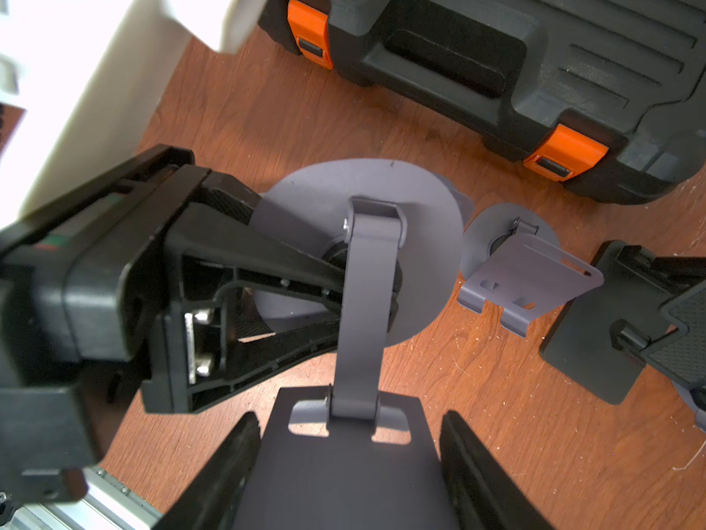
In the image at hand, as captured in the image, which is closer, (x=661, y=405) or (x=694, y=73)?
(x=694, y=73)

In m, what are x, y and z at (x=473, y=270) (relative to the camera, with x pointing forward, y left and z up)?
(0.269, -0.108, -0.005)

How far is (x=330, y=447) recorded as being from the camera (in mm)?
82

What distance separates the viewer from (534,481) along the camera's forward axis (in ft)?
0.86

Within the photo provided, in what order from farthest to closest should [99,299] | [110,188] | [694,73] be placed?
[694,73] → [110,188] → [99,299]

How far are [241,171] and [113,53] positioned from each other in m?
0.24

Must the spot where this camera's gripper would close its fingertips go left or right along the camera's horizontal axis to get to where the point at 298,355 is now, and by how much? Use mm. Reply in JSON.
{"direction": "left", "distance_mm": 22}

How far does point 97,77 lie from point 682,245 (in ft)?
1.28

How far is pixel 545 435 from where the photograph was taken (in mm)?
262

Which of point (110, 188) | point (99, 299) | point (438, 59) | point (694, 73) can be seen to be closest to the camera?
point (99, 299)

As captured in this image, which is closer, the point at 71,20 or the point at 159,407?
the point at 71,20

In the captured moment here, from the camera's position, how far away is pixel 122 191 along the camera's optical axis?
9.2cm

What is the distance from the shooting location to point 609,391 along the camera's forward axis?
25.2cm

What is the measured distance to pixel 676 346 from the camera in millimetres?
180

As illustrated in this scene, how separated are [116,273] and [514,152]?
26.8cm

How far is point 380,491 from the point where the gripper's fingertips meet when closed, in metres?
0.03

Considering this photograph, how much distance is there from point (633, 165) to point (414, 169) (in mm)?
192

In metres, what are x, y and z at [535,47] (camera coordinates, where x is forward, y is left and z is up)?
(0.199, -0.124, 0.137)

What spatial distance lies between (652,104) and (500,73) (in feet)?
0.32

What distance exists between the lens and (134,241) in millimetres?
72

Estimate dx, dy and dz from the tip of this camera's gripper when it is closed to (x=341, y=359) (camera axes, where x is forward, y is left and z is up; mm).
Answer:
(0, 4, 21)

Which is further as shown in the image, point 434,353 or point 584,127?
point 434,353

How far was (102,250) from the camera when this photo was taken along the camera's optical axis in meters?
0.07

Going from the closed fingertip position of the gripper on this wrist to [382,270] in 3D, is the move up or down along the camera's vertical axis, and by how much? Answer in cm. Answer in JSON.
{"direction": "up", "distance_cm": 4.7}

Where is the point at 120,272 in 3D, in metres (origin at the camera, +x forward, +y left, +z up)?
(0.064, 0.050, -0.001)

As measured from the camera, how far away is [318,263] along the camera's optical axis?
0.329ft

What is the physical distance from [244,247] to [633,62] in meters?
0.27
